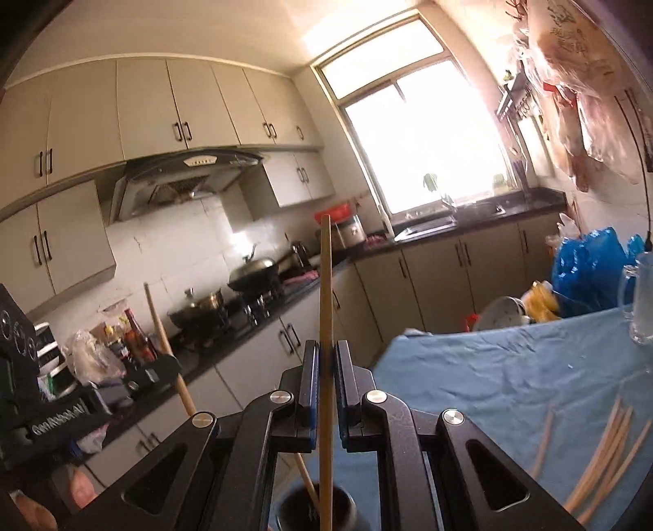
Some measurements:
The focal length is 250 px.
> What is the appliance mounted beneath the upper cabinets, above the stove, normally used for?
Extracting smoke and cooking fumes
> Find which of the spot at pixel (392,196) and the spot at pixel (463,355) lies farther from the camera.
spot at pixel (392,196)
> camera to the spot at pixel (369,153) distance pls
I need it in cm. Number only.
192.2
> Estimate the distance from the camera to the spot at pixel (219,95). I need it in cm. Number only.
117.9
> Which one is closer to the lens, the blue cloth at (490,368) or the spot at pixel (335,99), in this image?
blue cloth at (490,368)
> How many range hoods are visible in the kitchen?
One range hood
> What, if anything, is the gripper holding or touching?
The gripper is holding a thin wooden stick upright between its jaws.
